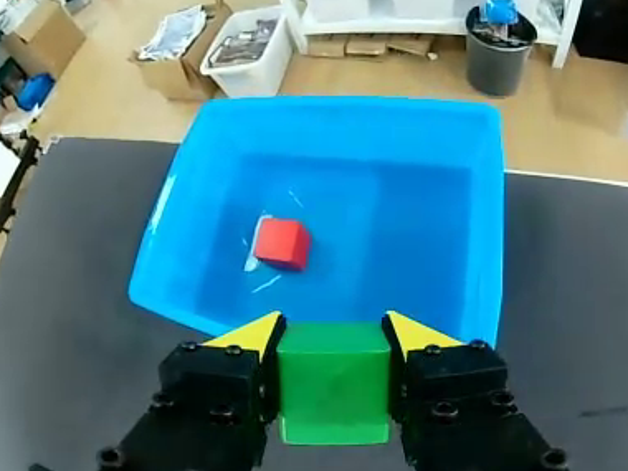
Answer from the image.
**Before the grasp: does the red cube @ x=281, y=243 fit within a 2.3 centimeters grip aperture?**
No

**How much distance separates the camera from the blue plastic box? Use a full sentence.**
The camera is separated from the blue plastic box by 27.0 centimeters.

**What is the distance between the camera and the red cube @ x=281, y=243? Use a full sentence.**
The distance between the camera and the red cube @ x=281, y=243 comes out to 23.2 centimeters.

